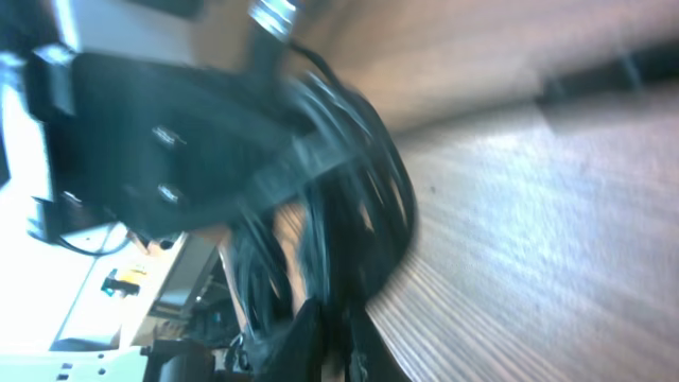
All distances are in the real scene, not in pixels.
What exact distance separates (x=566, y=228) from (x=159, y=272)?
2186 mm

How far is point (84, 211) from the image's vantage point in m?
0.121

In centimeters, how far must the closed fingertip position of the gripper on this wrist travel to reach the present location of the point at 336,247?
2.0

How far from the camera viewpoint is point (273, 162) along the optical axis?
114 mm

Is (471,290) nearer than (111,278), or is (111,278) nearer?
(471,290)

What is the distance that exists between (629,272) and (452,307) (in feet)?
0.412

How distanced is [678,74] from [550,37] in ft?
0.391

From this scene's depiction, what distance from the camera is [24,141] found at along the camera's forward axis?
0.108m

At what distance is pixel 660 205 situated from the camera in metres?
0.207

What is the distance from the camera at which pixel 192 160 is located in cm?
11.8

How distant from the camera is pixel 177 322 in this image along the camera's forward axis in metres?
2.358

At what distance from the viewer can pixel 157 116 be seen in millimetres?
116

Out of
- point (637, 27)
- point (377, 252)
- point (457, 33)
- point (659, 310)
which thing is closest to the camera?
point (377, 252)

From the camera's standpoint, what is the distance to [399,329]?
32.6 cm

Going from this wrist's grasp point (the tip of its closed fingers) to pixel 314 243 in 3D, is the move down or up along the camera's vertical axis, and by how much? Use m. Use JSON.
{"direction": "up", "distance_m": 0.019}

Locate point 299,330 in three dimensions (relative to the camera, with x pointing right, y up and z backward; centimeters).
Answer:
(-0.8, -2.9, -7.2)

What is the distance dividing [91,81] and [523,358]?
28.3cm

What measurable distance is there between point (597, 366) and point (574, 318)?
0.028 meters

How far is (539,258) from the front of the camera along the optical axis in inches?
9.86

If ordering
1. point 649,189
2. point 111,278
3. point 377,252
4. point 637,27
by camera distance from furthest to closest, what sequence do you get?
point 111,278 → point 637,27 → point 649,189 → point 377,252

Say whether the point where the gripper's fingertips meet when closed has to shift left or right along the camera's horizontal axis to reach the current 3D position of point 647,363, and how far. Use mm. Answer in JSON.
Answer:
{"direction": "right", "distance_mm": 169}

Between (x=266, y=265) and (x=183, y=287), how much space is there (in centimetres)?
240.6

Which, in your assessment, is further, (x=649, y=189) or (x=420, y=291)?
(x=420, y=291)

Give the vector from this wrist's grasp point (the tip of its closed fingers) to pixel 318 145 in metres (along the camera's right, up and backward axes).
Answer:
(-0.005, 0.049, -0.014)

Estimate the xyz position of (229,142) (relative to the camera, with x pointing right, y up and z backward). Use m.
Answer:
(-0.036, 0.016, -0.116)

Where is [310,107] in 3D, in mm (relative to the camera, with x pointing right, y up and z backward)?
(-8, 27, -113)
